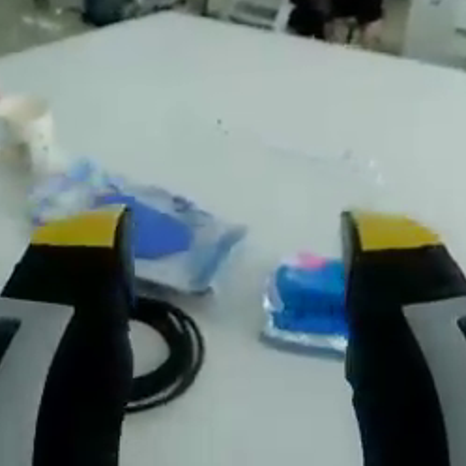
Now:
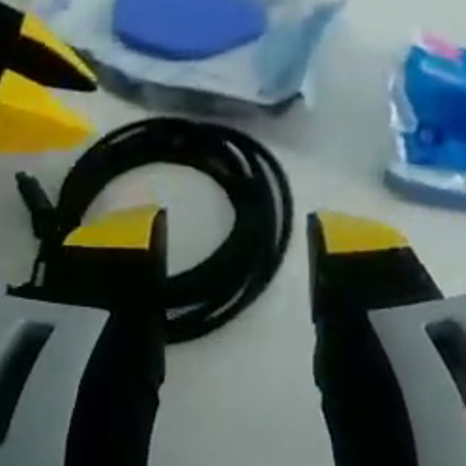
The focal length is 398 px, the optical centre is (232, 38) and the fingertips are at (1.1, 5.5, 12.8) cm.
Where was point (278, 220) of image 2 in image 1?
[194, 356]
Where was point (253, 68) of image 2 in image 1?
[184, 268]
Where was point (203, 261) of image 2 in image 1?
[151, 372]
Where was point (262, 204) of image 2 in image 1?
[186, 346]
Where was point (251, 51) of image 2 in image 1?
[183, 257]
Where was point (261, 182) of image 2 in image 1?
[186, 335]
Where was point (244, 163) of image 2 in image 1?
[176, 324]
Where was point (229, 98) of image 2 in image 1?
[167, 286]
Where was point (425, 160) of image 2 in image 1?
[286, 326]
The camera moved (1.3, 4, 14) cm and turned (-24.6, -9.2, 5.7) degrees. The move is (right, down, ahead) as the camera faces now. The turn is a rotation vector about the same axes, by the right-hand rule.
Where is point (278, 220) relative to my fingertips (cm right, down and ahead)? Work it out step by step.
Same point in image 1: (194, 356)
Lens distortion: too large to triangulate
Depth by eye ≈ 15.8 cm
Right of the camera ≈ 2.0 cm
Down from the camera ≈ 7.8 cm
From the fingertips = (right, down, depth) − fingertips = (2.0, 7.8, 15.8) − (1.1, 5.5, 12.8) = (0.9, 2.3, 3.0) cm
Between the fingers? no
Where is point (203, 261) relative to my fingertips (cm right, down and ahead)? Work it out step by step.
Same point in image 1: (151, 372)
Lens distortion: too large to triangulate
Depth by eye ≈ 14.1 cm
Right of the camera ≈ -1.2 cm
Down from the camera ≈ 8.9 cm
From the fingertips = (right, down, depth) − fingertips = (-1.2, 8.9, 14.1) − (1.1, 5.5, 12.8) = (-2.3, 3.4, 1.3) cm
Between the fingers? no
